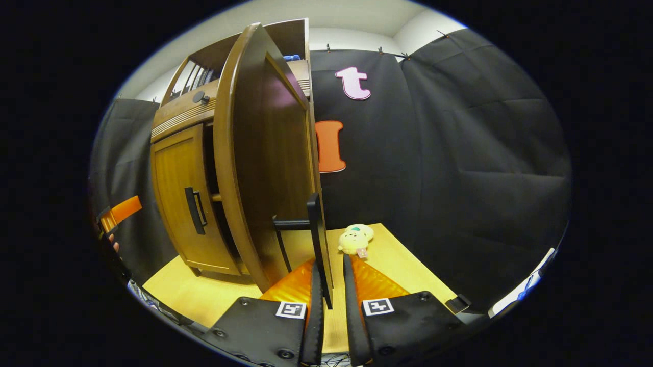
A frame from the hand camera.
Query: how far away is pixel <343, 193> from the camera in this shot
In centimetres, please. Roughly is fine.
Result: about 82 cm
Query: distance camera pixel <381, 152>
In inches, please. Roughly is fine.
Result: about 31 in
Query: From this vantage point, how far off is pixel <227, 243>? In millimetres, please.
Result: about 343 mm
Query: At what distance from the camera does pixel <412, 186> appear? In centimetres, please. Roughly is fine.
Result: about 80 cm
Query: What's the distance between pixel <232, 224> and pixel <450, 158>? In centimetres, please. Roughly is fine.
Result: about 97 cm
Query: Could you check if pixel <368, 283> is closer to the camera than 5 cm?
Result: no
